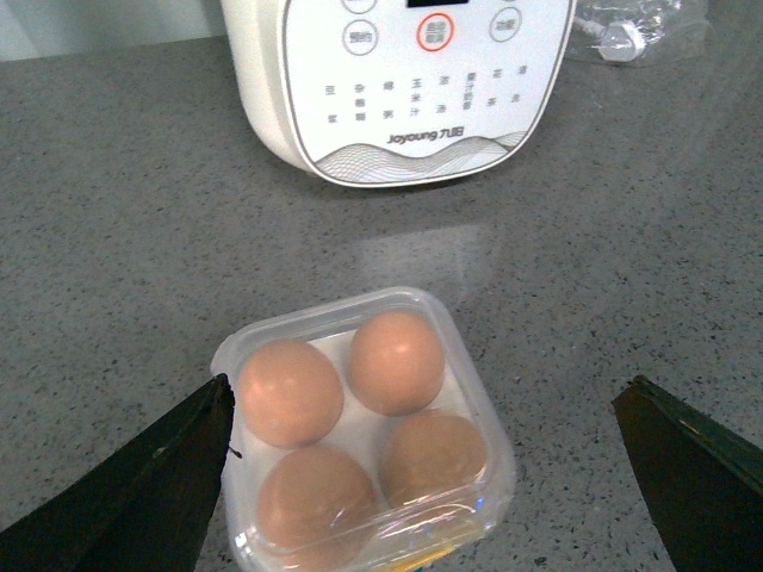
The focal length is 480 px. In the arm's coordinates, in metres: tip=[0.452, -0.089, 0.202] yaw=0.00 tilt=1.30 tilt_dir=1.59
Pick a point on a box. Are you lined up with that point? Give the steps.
Box: pixel (407, 536)
Going straight down, the gripper lands at: (415, 521)
Error right in the picture ≈ -0.003 m
Error up in the picture ≈ -0.001 m
Picture right, in the arm's axes = (cos(yaw), sin(yaw)) = (cos(0.00), sin(0.00)) = (1.000, 0.000)
Picture up, in the arm's axes = (-sin(yaw), cos(yaw)) = (0.000, 1.000)
Move = error right × picture right + error up × picture up = -0.003 × (1.000, 0.000) + (-0.001) × (0.000, 1.000) = (-0.003, -0.001) m
New position = tip + move = (0.452, -0.089) + (-0.003, -0.001) = (0.449, -0.090) m
Length of the move = √((-0.003)² + (-0.001)²) = 0.003 m
Lined up (within 0.02 m)? 0.003 < 0.02, so yes
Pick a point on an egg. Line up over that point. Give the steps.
Egg: pixel (290, 386)
Going straight down, the gripper lands at: (415, 521)
Error right in the picture ≈ -0.044 m
Error up in the picture ≈ 0.041 m
Picture right, in the arm's axes = (cos(yaw), sin(yaw)) = (cos(0.00), sin(0.00)) = (1.000, 0.000)
Picture up, in the arm's axes = (-sin(yaw), cos(yaw)) = (0.000, 1.000)
Move = error right × picture right + error up × picture up = -0.044 × (1.000, 0.000) + 0.041 × (0.000, 1.000) = (-0.044, 0.041) m
New position = tip + move = (0.452, -0.089) + (-0.044, 0.041) = (0.408, -0.048) m
Length of the move = √((-0.044)² + 0.041²) = 0.060 m
Lined up to begin with (within 0.02 m)? 0.060 ≥ 0.02, so no
